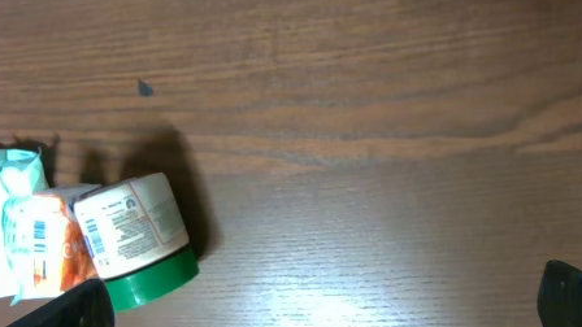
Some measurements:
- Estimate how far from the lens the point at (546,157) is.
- approx. 11.3in
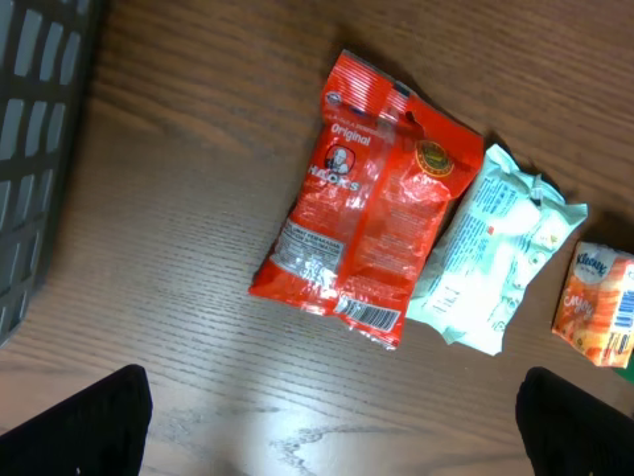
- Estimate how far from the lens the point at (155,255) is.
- approx. 11.8in
